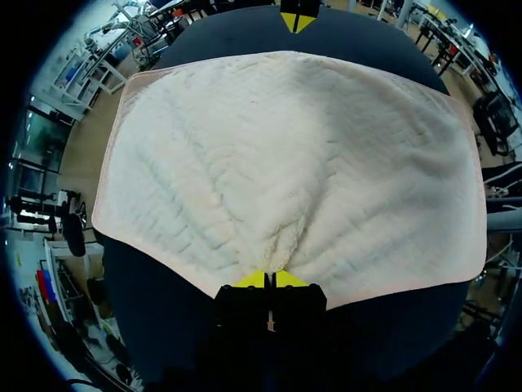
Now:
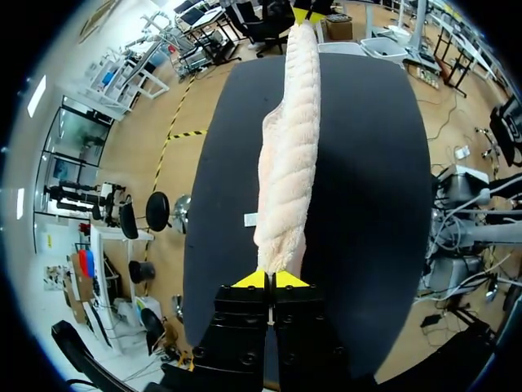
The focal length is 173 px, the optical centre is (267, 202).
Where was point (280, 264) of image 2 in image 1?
moved
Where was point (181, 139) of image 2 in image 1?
hidden
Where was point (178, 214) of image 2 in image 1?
hidden
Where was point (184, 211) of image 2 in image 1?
hidden
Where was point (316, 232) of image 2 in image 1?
hidden
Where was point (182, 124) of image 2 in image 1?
hidden
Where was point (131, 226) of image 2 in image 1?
[77, 240]
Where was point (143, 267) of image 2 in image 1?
[101, 286]
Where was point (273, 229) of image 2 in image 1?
moved
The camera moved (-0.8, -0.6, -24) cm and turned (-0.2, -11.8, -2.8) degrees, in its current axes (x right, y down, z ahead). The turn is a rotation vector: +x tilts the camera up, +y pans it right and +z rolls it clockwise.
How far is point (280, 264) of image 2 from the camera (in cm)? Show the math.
Match in image 1: it moved, so can't triangulate
Depth ≈ 11.3 cm
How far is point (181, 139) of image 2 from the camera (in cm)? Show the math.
Match in image 1: hidden, so can't triangulate
Depth ≈ 158.0 cm
